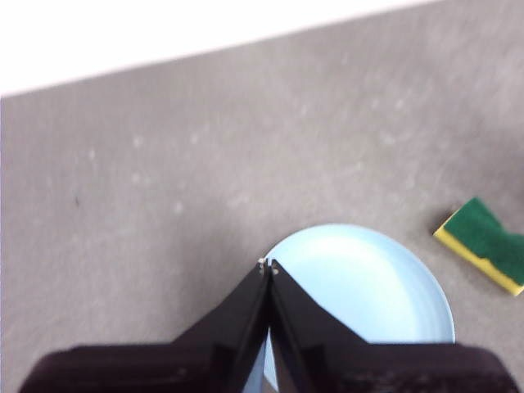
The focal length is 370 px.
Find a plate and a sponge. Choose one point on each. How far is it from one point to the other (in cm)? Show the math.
Plate: at (368, 286), depth ≈ 40.6 cm
Sponge: at (483, 244), depth ≈ 42.1 cm
Offset across the image ≈ 14.0 cm
Depth offset = 42.1 − 40.6 = 1.5 cm
Distance = √(offset across the image² + depth offset²) = √(14.0² + 1.5²) = 14.1 cm
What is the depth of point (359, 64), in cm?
69.0
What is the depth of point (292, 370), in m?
0.082
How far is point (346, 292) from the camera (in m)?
0.402
